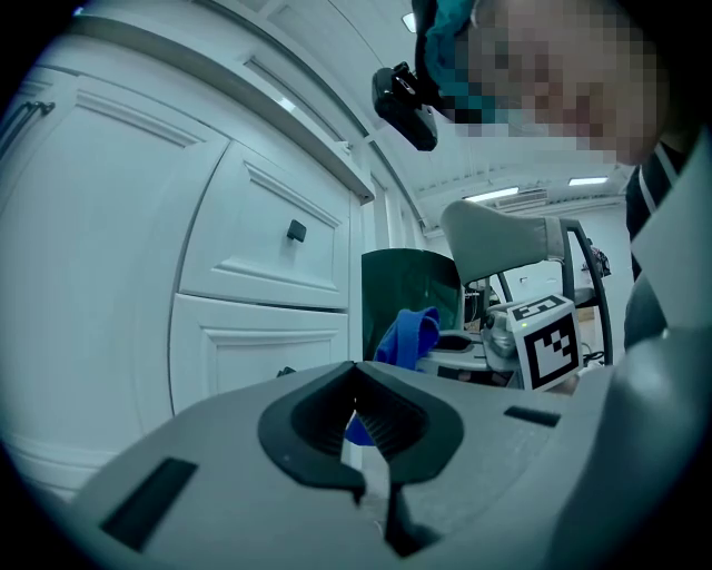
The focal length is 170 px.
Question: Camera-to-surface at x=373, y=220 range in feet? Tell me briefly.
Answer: 5.7 ft from the camera.

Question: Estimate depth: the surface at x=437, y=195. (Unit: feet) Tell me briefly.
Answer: Approximately 9.7 ft.

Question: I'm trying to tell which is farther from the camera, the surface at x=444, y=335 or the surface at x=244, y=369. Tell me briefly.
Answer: The surface at x=444, y=335, I'd say.

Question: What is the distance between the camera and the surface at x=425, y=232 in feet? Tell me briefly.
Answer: I'd say 13.5 ft.

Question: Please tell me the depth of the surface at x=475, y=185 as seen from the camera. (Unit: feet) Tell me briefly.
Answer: That's 8.2 ft.

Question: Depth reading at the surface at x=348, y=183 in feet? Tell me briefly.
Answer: I'd say 1.3 ft.

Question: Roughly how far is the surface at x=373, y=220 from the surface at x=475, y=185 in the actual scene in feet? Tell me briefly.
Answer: About 8.4 ft, straight-line.

